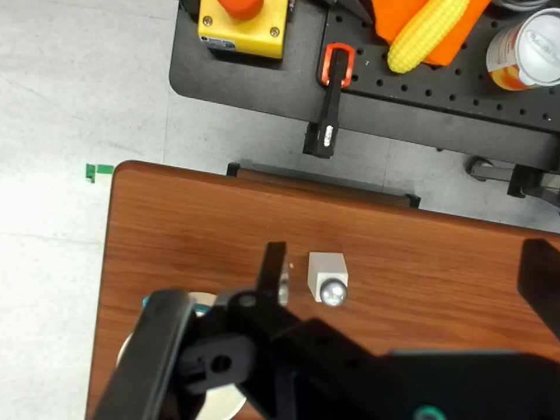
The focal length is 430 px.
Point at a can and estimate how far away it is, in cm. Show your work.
Position in the image: (536, 50)
Opposite edges: (522, 22), (554, 85)
Size in the image = sqrt((554 - 522)^2 + (85 - 22)^2) = 71 px
Actual size ≈ 6.2 cm
Distance from the camera = focal length * actual size / size in the image = 430 * 6.2 / 71 = 37.5 cm
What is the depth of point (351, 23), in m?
0.409
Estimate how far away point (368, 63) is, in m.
0.418
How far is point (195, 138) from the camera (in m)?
1.125
